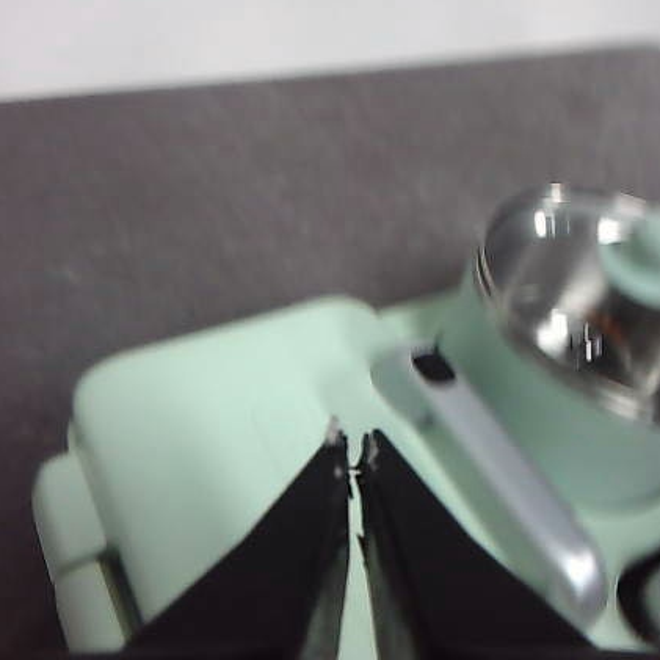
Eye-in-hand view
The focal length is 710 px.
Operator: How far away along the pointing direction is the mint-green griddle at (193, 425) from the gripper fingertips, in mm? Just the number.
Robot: 174
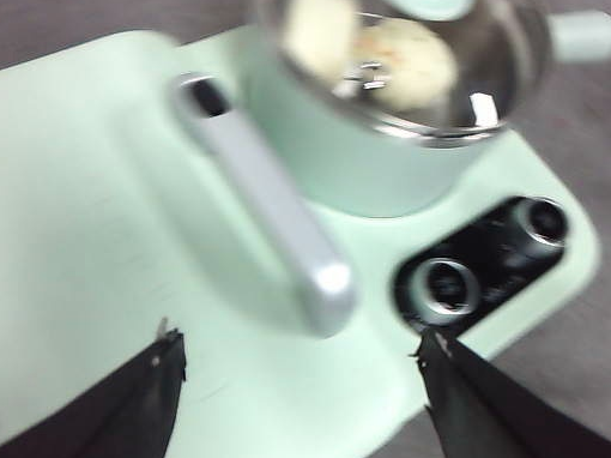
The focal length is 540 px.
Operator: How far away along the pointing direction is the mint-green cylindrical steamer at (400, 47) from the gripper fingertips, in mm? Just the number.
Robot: 208
